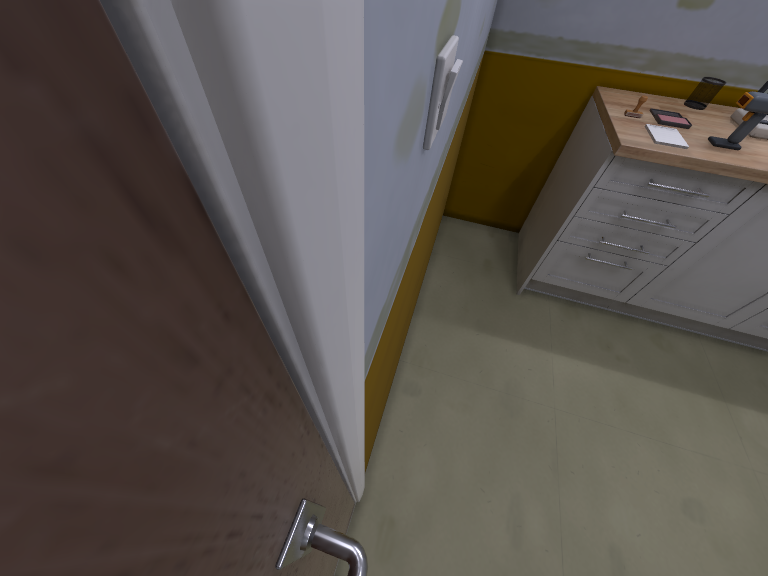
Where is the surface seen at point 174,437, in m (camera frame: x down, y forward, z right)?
(0.038, 0.075, -0.053)

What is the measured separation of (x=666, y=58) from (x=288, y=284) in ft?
6.45

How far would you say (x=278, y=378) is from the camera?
0.417ft

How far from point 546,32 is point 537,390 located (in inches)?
63.87

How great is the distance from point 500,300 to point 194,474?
179.6 cm

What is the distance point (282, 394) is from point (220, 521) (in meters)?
0.05

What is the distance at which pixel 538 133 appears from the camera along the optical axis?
161.7cm

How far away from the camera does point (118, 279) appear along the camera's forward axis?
5.1 cm

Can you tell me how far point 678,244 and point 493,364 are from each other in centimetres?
92.9

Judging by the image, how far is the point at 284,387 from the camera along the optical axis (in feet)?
0.45

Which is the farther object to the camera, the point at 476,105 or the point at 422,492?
the point at 476,105

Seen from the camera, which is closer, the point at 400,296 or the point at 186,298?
the point at 186,298

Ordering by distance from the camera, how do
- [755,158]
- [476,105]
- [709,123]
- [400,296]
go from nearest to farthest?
[400,296] → [755,158] → [709,123] → [476,105]

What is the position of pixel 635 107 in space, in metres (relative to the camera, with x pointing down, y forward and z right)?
(-0.760, 1.250, 1.059)

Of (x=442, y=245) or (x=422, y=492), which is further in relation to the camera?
(x=442, y=245)

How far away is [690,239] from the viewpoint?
1229 mm

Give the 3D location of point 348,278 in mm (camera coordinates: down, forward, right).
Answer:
(-4, 132, -16)

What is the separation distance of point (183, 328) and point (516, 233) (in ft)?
7.55

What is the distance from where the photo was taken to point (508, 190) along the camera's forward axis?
190.3cm

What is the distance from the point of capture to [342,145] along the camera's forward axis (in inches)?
3.43

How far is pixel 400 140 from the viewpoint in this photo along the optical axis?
0.22 metres

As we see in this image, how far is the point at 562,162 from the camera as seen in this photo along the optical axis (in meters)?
1.59

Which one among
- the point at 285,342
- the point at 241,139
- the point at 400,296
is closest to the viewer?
the point at 241,139
